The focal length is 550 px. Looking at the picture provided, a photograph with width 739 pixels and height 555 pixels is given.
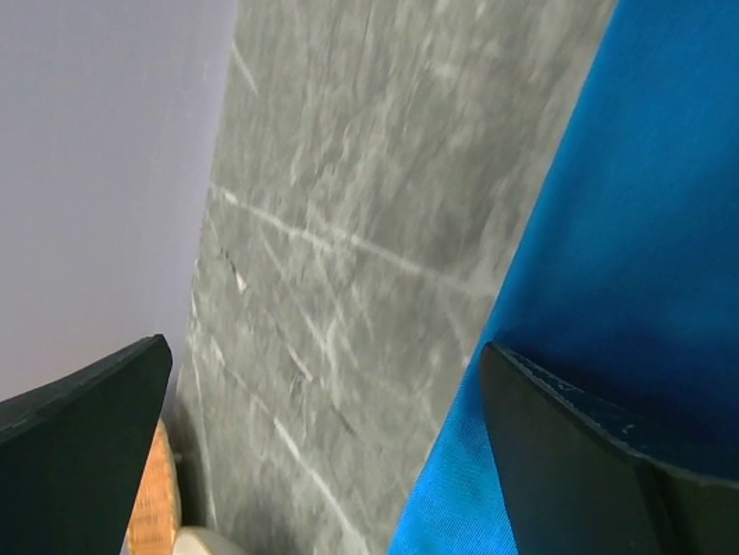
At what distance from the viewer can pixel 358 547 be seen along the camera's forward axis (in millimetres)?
209

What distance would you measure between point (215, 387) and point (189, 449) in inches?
3.23

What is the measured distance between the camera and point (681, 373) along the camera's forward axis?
0.361 feet

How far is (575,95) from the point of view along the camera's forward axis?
0.135 metres

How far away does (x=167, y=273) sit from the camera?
1.382 feet

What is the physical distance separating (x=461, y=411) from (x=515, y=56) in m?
0.099

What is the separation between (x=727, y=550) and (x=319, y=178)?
0.209 meters

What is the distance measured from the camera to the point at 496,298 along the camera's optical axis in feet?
0.509

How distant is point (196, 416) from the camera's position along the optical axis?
38.9cm

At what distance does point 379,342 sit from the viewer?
0.661 feet

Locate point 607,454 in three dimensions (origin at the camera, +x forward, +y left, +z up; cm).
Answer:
(7.9, -3.4, -2.6)

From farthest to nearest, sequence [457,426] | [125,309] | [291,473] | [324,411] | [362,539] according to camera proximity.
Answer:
[125,309], [291,473], [324,411], [362,539], [457,426]

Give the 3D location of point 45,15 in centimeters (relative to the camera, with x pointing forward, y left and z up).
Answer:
(30.5, 18.6, 15.0)

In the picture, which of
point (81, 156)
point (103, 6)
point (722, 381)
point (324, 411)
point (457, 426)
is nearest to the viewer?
point (722, 381)

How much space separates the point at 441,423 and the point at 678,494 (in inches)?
4.40

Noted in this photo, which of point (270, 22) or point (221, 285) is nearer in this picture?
point (270, 22)

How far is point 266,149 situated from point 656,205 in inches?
8.61

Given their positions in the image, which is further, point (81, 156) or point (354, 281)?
point (81, 156)

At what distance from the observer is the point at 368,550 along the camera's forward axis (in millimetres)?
204

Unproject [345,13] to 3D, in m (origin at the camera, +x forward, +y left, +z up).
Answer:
(0.228, 0.010, 0.110)

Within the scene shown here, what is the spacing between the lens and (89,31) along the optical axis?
319mm

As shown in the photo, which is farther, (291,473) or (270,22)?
(270,22)
